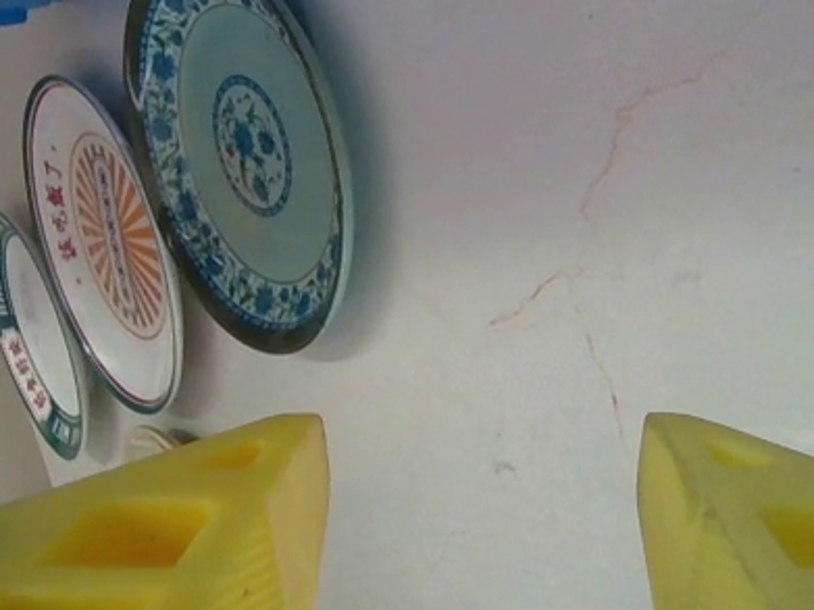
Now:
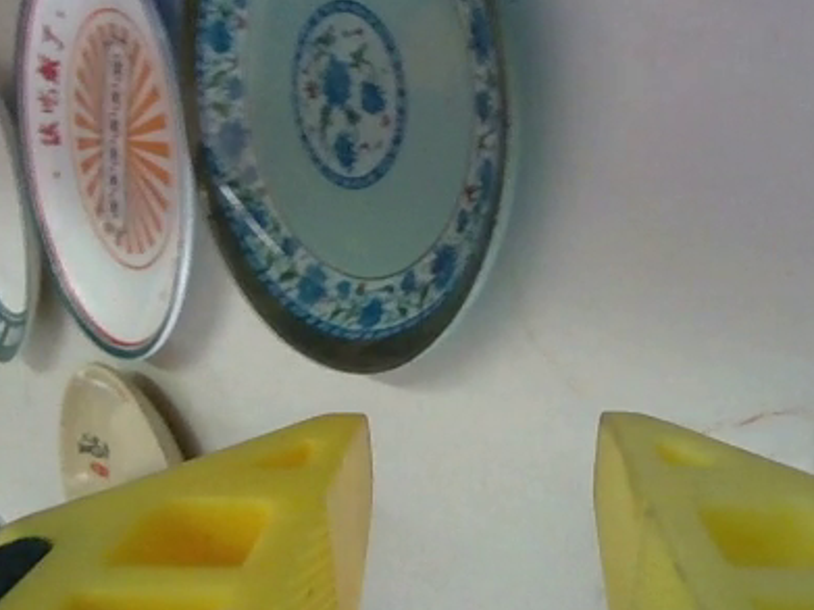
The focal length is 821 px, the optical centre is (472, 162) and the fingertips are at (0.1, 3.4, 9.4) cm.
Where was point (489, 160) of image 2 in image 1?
[337, 161]
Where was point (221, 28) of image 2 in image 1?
[161, 122]
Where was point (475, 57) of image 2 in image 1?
[312, 91]
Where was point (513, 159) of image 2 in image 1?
[344, 154]
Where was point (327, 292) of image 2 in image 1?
[274, 300]
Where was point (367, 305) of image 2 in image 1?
[300, 300]
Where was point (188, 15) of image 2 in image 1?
[134, 118]
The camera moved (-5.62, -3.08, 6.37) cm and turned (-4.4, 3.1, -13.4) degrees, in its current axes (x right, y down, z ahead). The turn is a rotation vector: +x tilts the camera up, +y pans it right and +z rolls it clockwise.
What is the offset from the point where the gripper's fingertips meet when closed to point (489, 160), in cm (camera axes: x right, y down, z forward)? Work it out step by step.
In image 1: (337, 161)
Lens distortion: small
Without the rotation = (337, 161) rotated by (4.4, -3.1, 13.4) degrees = (302, 61)
Shift in x = 302 - 489 = -187 px
Pixels from centre = 302 - 472 = -170 px
Depth = (focal length × move right - pixels from centre × move ahead) / shift = (821 × (-5.62) - (-170) × 6.37) / (-187) = (-4614.02 - (-1082.9)) / (-187) = -3531.12 / (-187) = 18.9 cm
Right of the camera = (x - centre x) × depth / focal length = (489 - 472) × 18.9 / 821 = 0.4 cm
Down from the camera = (y - centre y) × depth / focal length = (160 - 162) × 18.9 / 821 = 0.0 cm
Offset = (right, down, depth) - fingertips = (0.4, 0.0, 18.9) - (0.1, 3.4, 9.4) = (0.3, -3.4, 9.5) cm
Would the fingertips close on that exact spot? no
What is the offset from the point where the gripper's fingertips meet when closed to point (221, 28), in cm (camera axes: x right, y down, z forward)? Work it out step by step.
In image 1: (161, 122)
Lens distortion: small
Without the rotation = (161, 122) rotated by (4.4, -3.1, 13.4) degrees = (132, -21)
Shift in x = 132 - 221 = -89 px
Pixels from centre = 132 - 472 = -340 px
Depth = (focal length × move right - pixels from centre × move ahead) / shift = (821 × (-5.62) - (-340) × 6.37) / (-89) = (-4614.02 - (-2165.8)) / (-89) = -2448.22 / (-89) = 27.5 cm
Right of the camera = (x - centre x) × depth / focal length = (221 - 472) × 27.5 / 821 = -8.4 cm
Down from the camera = (y - centre y) × depth / focal length = (28 - 162) × 27.5 / 821 = -4.5 cm
Offset = (right, down, depth) - fingertips = (-8.4, -4.5, 27.5) - (0.1, 3.4, 9.4) = (-8.5, -7.9, 18.1) cm
Would the fingertips close on that exact spot? no
